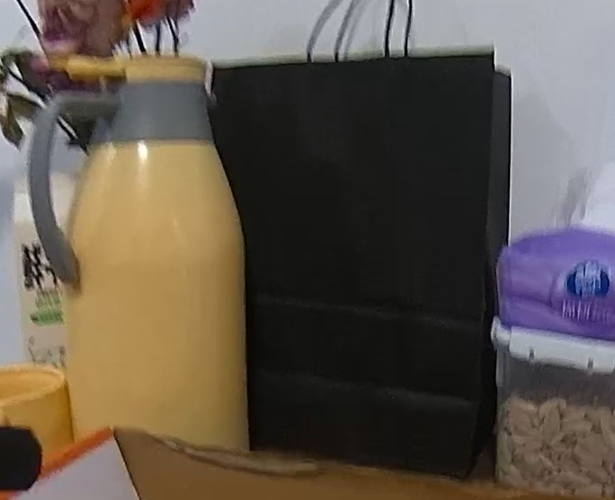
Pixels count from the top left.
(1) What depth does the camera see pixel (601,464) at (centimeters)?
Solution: 42.1 cm
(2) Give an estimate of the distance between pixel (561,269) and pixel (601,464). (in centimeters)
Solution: 14.3 cm
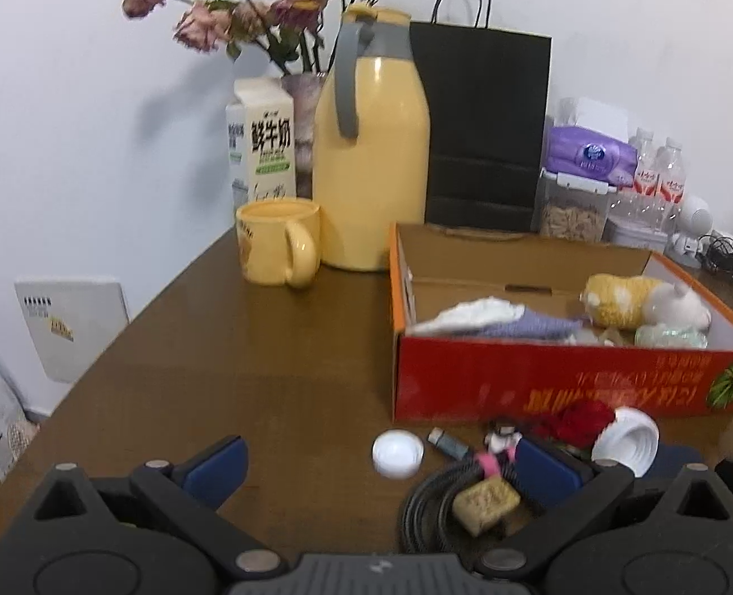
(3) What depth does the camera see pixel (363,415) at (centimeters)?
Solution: 27.9 cm
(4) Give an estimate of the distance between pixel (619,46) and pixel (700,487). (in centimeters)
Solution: 76.2 cm
